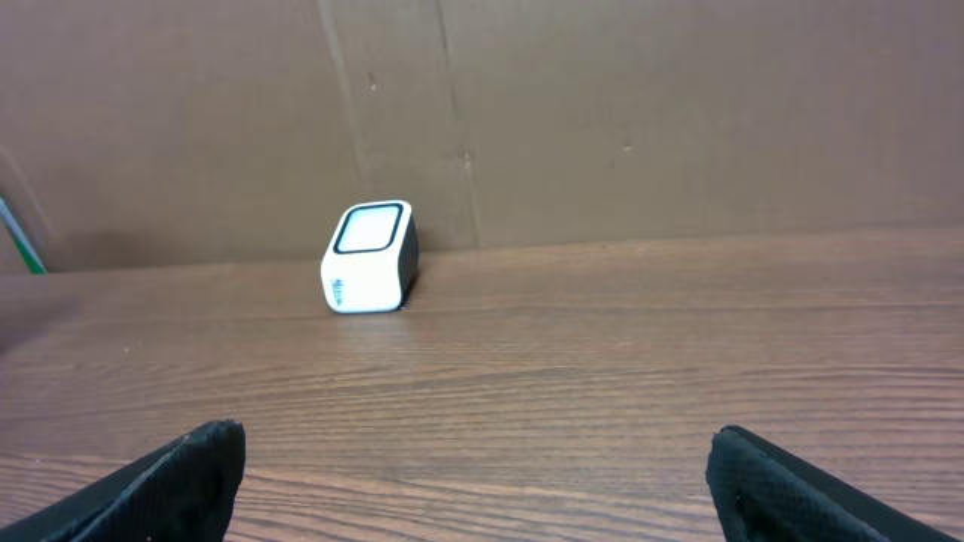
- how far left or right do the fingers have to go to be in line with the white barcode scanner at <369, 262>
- 0.116 m left
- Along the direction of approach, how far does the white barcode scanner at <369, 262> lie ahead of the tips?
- 0.399 m
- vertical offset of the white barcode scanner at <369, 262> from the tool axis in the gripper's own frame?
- 0.137 m down
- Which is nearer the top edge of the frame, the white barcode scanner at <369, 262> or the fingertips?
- the white barcode scanner at <369, 262>
